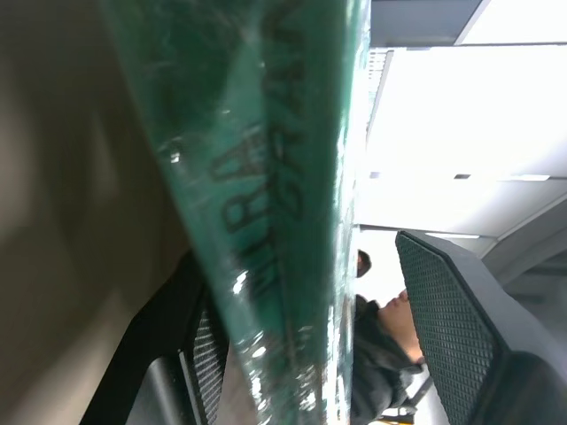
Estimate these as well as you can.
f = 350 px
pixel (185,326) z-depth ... 6.3 cm
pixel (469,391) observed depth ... 6.6 cm
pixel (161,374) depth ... 6.0 cm
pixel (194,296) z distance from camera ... 6.8 cm
